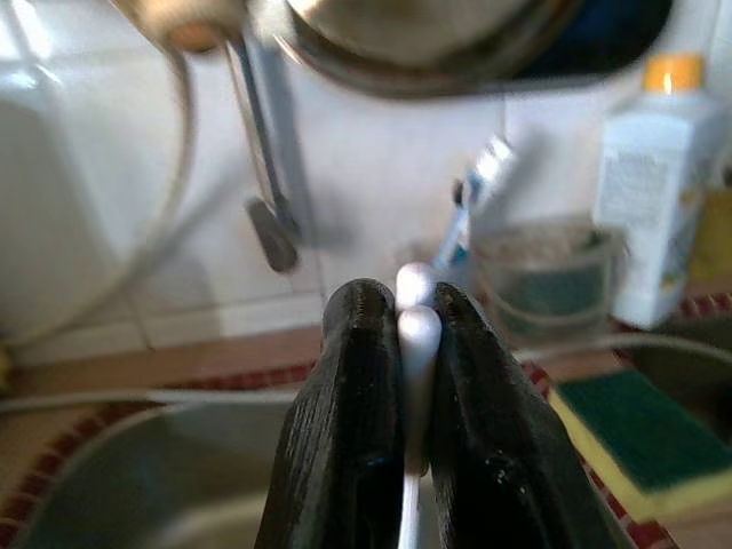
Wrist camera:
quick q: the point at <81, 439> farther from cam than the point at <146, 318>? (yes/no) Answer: no
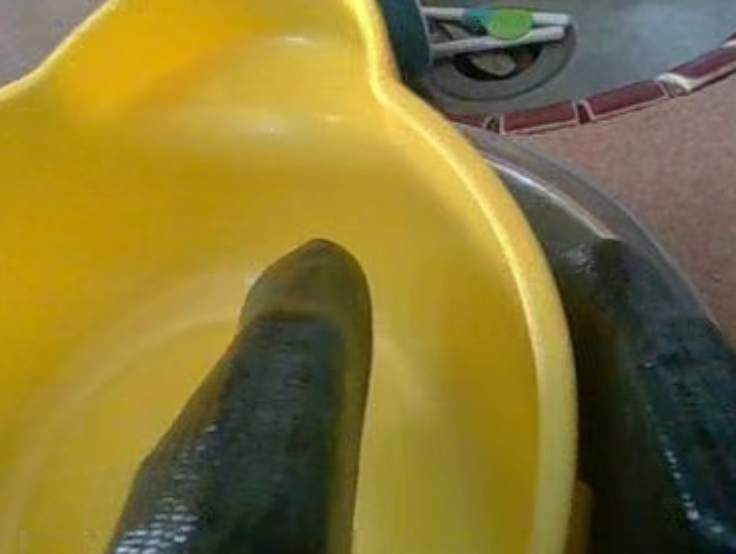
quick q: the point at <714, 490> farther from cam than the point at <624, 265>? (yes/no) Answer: no
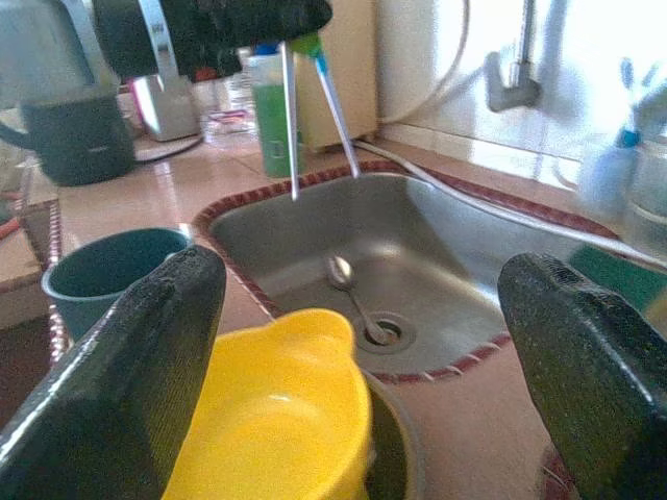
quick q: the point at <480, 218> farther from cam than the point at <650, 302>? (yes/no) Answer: yes
